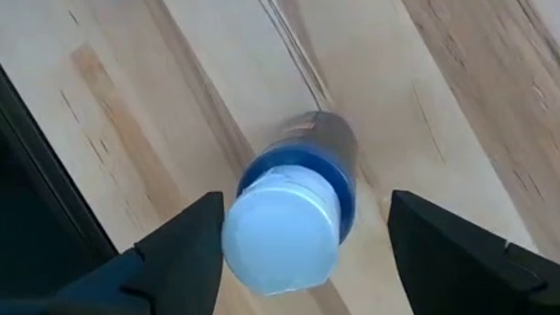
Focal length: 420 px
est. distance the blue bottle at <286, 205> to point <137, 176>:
13.9 cm.
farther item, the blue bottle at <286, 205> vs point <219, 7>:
Point <219, 7>.
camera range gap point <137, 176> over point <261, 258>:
11.5 cm.
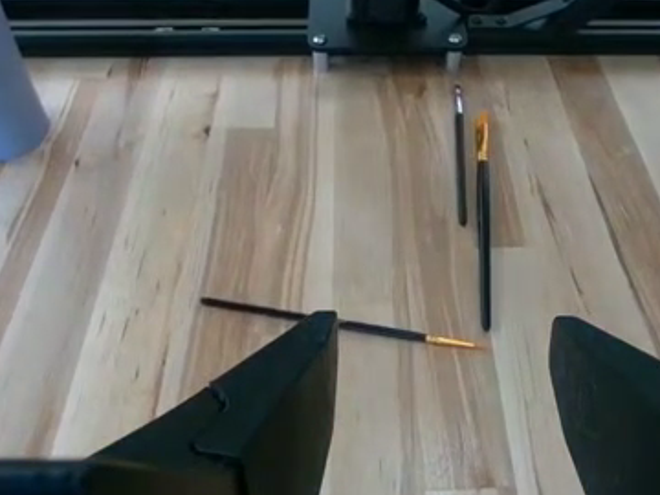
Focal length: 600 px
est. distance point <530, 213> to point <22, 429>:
31.1 cm.
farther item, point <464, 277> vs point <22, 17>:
Point <22, 17>.
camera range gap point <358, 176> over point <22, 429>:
9.6 cm.
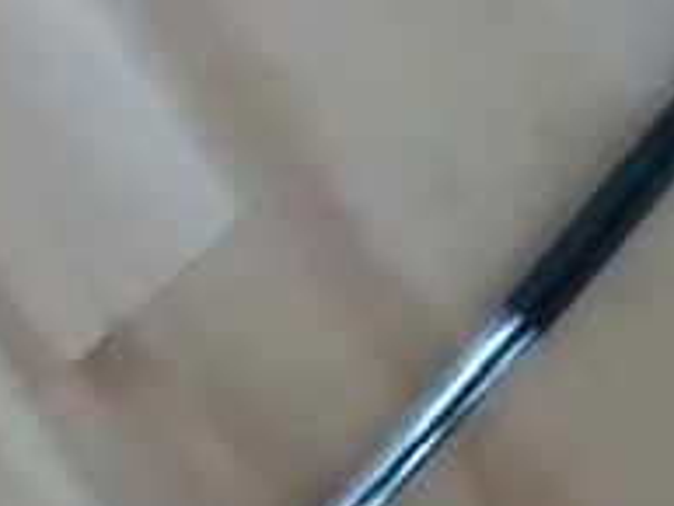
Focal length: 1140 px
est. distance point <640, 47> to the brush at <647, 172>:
1.5 cm.
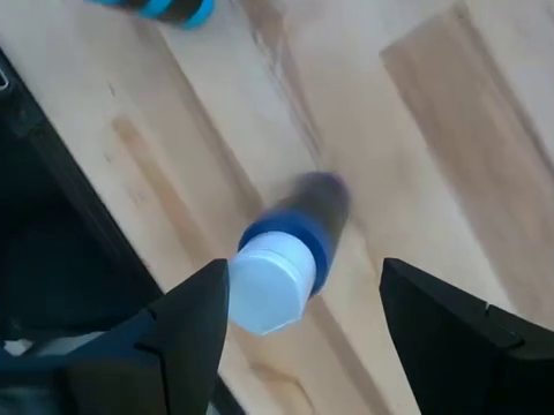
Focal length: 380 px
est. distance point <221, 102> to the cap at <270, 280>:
12.3 cm.
